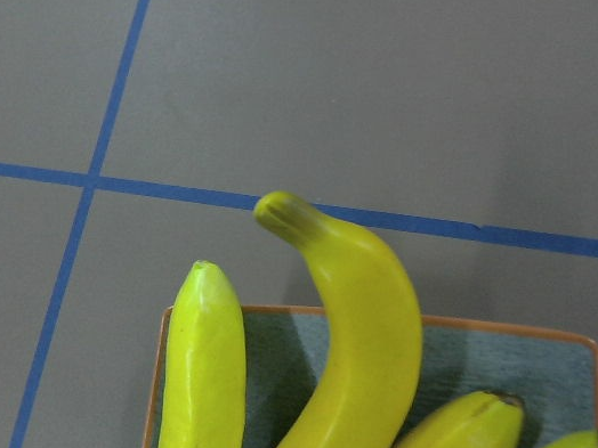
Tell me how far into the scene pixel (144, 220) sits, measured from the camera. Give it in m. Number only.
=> 0.371
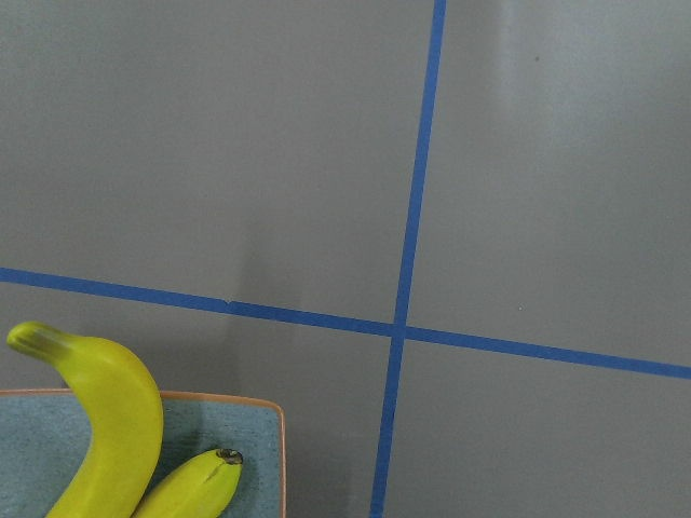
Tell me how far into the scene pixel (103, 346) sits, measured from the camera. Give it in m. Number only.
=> 0.272
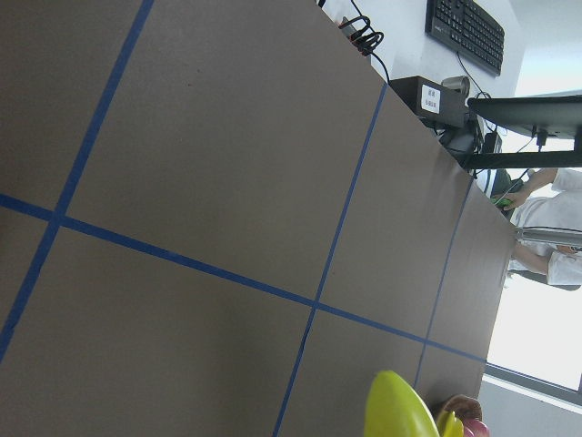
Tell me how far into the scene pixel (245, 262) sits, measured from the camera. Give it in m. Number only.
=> 0.553
